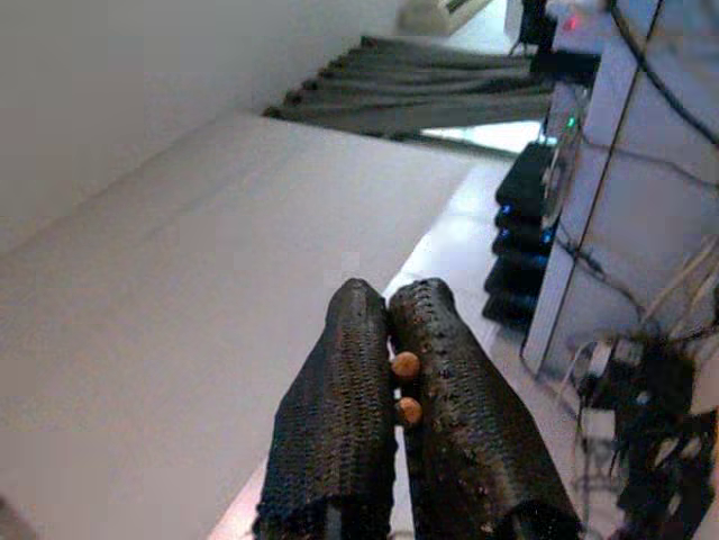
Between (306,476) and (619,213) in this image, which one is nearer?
(306,476)

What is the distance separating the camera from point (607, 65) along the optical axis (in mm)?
483

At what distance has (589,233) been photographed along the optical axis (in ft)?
2.178

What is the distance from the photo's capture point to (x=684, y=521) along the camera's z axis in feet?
1.667

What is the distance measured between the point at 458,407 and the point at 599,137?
23.08 inches

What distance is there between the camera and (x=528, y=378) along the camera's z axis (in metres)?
0.939

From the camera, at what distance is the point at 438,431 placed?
0.062 metres

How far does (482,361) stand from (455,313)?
16 mm

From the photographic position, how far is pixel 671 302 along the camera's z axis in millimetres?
667

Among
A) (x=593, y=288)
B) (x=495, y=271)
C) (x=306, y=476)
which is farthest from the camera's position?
(x=495, y=271)

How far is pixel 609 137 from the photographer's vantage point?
0.540 meters

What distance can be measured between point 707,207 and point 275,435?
669mm

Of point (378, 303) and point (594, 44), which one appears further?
point (594, 44)

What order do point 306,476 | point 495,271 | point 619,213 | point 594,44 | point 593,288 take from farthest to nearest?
point 495,271, point 593,288, point 619,213, point 594,44, point 306,476

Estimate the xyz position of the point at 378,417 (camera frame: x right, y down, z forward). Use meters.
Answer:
(0.003, 0.021, 0.061)

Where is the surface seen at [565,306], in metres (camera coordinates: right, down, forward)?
(0.366, 0.070, 0.786)

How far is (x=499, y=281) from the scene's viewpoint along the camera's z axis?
2.945 ft

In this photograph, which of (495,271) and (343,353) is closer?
(343,353)

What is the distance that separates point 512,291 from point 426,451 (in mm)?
865

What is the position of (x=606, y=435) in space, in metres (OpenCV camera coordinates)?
(0.389, 0.265, 0.697)

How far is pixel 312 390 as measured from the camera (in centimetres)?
6.5

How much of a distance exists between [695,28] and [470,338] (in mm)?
540

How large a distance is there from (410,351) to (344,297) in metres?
0.018
